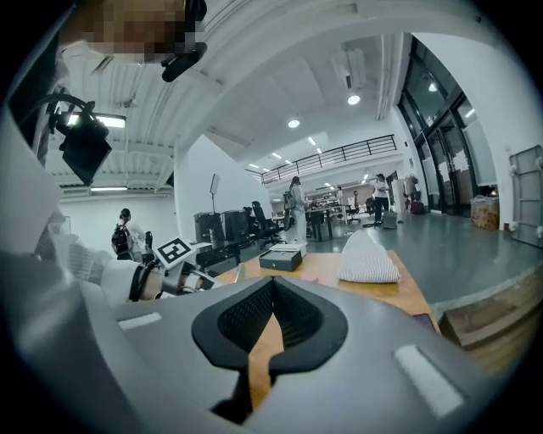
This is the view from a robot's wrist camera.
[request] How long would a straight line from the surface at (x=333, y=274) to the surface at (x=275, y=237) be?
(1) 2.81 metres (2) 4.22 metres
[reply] 1
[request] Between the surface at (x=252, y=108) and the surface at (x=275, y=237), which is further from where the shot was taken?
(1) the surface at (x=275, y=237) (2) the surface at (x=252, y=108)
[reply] 2
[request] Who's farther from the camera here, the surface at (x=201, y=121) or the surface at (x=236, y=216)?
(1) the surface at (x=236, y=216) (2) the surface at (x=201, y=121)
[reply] 1
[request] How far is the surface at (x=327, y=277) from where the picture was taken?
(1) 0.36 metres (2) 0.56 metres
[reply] 2
